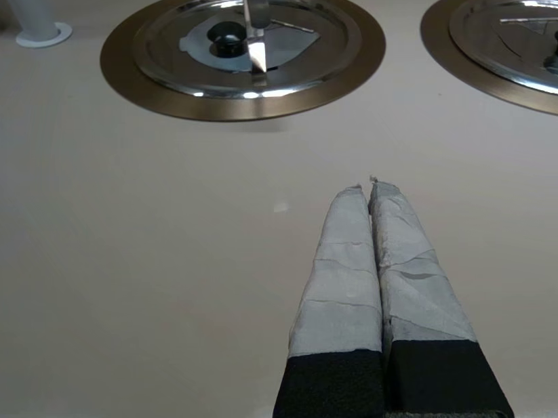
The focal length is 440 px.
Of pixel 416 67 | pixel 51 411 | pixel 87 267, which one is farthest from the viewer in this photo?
pixel 416 67

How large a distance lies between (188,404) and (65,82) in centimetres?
35.4

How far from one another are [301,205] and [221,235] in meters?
0.06

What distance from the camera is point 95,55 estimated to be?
1.611 ft

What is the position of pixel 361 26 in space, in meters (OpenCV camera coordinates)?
(0.096, -0.213, 0.511)

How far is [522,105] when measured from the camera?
394 millimetres

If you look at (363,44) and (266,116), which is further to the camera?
(363,44)

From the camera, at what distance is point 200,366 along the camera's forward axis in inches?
9.95

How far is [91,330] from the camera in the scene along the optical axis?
0.27 metres

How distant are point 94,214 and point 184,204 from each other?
65 mm

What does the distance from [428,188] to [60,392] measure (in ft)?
0.90

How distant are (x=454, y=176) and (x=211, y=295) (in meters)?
0.21

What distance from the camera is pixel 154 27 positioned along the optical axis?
0.51 metres

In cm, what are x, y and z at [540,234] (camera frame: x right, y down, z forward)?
(18.5, 1.8, 29.3)

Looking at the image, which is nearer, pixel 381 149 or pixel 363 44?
pixel 381 149

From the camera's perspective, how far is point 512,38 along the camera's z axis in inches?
18.64

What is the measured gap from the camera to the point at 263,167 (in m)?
0.36

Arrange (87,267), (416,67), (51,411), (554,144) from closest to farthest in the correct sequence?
1. (51,411)
2. (87,267)
3. (554,144)
4. (416,67)

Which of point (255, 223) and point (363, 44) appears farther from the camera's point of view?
point (363, 44)

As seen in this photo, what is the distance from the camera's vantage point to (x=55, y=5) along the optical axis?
0.58 metres

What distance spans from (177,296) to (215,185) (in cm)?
9.8

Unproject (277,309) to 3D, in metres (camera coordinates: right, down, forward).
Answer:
(0.000, 0.062, 0.273)

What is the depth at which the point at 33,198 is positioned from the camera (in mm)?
353
